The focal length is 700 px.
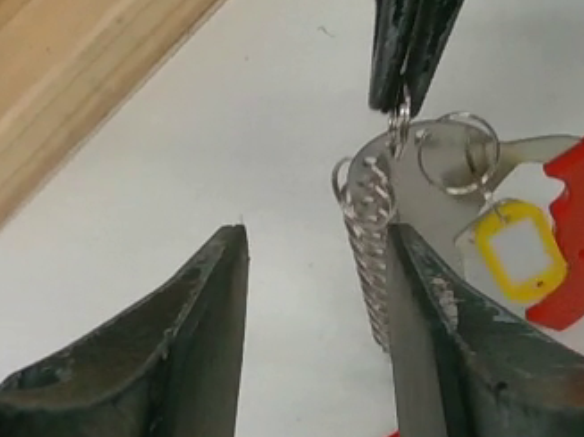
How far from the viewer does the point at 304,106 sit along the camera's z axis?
0.41 m

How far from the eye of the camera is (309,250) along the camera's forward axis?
0.36 metres

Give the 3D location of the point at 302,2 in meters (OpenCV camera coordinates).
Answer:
(0.007, -0.146, 0.461)

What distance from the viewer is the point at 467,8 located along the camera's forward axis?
38.9cm

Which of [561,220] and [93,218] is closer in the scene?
[561,220]

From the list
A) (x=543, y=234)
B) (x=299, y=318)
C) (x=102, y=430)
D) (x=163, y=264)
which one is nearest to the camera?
(x=102, y=430)

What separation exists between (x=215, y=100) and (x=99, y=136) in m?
0.10

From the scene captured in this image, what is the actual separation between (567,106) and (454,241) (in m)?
0.17

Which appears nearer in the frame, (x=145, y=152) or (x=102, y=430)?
(x=102, y=430)

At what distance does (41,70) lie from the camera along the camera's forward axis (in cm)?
56.6

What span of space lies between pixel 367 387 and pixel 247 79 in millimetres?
222

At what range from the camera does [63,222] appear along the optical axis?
46.7 cm

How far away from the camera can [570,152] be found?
0.626 ft

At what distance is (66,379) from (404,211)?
0.417 ft

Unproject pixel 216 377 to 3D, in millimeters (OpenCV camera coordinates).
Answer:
(-11, 23, 107)

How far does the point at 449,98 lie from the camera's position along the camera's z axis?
36.6 centimetres

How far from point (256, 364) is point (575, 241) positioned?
0.593ft

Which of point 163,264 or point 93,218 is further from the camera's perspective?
point 93,218

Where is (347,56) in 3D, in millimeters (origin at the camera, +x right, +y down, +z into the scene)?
(34, -99, 416)

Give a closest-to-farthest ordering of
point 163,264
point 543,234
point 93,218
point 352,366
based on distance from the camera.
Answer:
point 543,234 → point 352,366 → point 163,264 → point 93,218

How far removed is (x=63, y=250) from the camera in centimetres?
45.4

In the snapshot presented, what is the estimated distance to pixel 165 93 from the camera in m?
0.48

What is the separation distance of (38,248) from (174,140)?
11.4 cm
